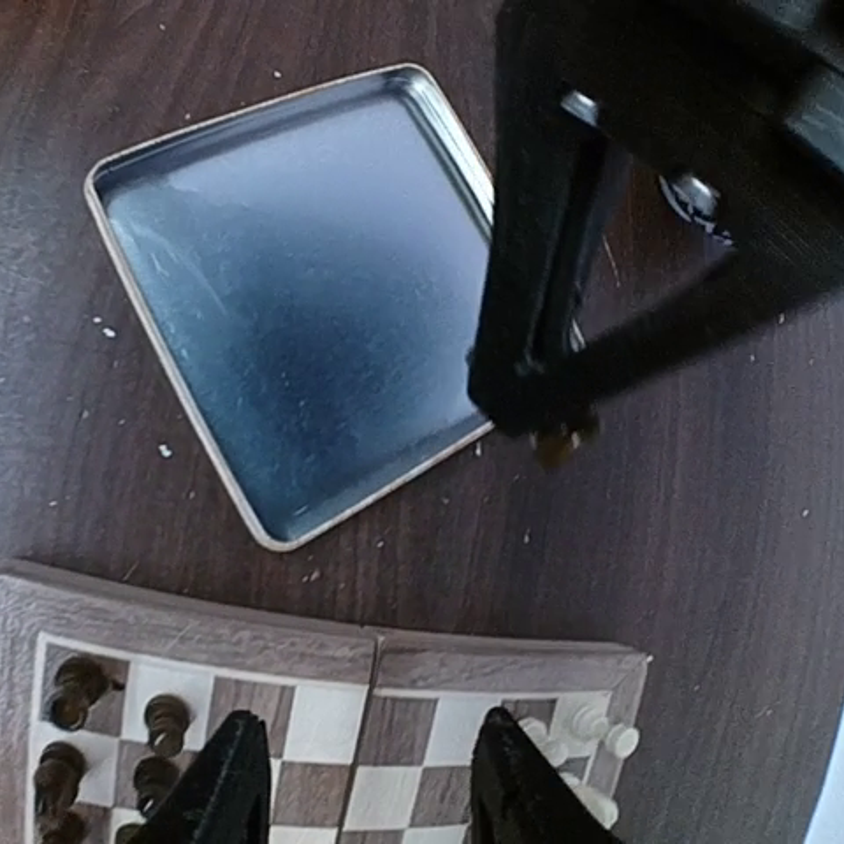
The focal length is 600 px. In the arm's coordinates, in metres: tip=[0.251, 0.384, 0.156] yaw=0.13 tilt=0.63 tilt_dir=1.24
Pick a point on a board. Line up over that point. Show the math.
Board: pixel (373, 713)
Spot straight below the gripper: (268, 617)
Offset right in the picture ≈ 0.038 m
Offset up in the picture ≈ -0.040 m
Picture right, in the arm's axes = (cos(yaw), sin(yaw)) = (cos(0.13), sin(0.13)) = (0.992, 0.130)
Picture up, in the arm's axes = (-sin(yaw), cos(yaw)) = (-0.130, 0.992)
Move = offset right × picture right + offset up × picture up = 0.038 × (0.992, 0.130) + (-0.040) × (-0.130, 0.992) = (0.043, -0.035) m
New position = tip + move = (0.251, 0.384) + (0.043, -0.035) = (0.294, 0.349) m
Distance to move = √(0.043² + (-0.035)²) = 0.055 m
Already lined up (within 0.02 m)? 0.055 ≥ 0.02, so no
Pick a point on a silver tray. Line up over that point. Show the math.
Silver tray: pixel (299, 238)
Spot straight below the gripper: (268, 617)
Offset right in the picture ≈ 0.014 m
Offset up in the picture ≈ 0.148 m
Picture right, in the arm's axes = (cos(yaw), sin(yaw)) = (cos(0.13), sin(0.13)) = (0.992, 0.130)
Picture up, in the arm's axes = (-sin(yaw), cos(yaw)) = (-0.130, 0.992)
Move = offset right × picture right + offset up × picture up = 0.014 × (0.992, 0.130) + 0.148 × (-0.130, 0.992) = (-0.005, 0.149) m
New position = tip + move = (0.251, 0.384) + (-0.005, 0.149) = (0.246, 0.533) m
Distance to move = √((-0.005)² + 0.149²) = 0.149 m
Already lined up (within 0.02 m)? 0.149 ≥ 0.02, so no
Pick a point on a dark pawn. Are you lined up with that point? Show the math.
Dark pawn: pixel (60, 772)
Spot straight below the gripper: (268, 617)
Offset right in the picture ≈ -0.075 m
Offset up in the picture ≈ -0.050 m
Picture right, in the arm's axes = (cos(yaw), sin(yaw)) = (cos(0.13), sin(0.13)) = (0.992, 0.130)
Picture up, in the arm's axes = (-sin(yaw), cos(yaw)) = (-0.130, 0.992)
Move = offset right × picture right + offset up × picture up = -0.075 × (0.992, 0.130) + (-0.050) × (-0.130, 0.992) = (-0.068, -0.059) m
New position = tip + move = (0.251, 0.384) + (-0.068, -0.059) = (0.183, 0.325) m
Distance to move = √((-0.068)² + (-0.059)²) = 0.090 m
Lined up (within 0.02 m)? 0.090 ≥ 0.02, so no
